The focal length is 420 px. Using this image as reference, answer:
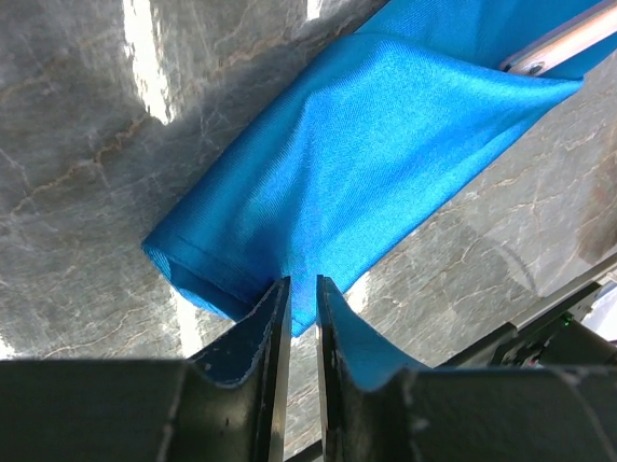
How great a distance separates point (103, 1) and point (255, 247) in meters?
0.079

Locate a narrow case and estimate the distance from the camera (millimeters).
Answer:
(387,138), 150 millimeters

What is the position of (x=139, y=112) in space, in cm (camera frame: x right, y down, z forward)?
(-4.4, -3.1, 11.0)

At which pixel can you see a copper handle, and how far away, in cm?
(581,33), 15.1 cm

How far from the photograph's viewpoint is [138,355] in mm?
152

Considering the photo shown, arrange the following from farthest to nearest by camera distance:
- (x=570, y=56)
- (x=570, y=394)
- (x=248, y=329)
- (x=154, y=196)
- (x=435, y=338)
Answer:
1. (x=435, y=338)
2. (x=570, y=56)
3. (x=154, y=196)
4. (x=248, y=329)
5. (x=570, y=394)

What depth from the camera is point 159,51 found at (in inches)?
4.17

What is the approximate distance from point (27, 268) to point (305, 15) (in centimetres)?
10.6

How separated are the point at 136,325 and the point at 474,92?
145 millimetres

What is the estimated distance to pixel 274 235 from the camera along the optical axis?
0.144m

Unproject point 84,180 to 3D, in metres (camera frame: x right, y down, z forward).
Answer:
(-0.059, -0.013, 0.111)

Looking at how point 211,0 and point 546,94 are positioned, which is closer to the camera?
point 211,0

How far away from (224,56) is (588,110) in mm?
247

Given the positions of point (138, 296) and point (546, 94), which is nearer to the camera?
point (138, 296)

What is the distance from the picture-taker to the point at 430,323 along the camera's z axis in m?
0.287

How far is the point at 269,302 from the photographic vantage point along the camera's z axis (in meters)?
0.120

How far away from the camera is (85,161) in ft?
0.357

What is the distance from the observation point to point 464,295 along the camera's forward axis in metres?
0.296

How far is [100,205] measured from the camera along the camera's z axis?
11.7 centimetres
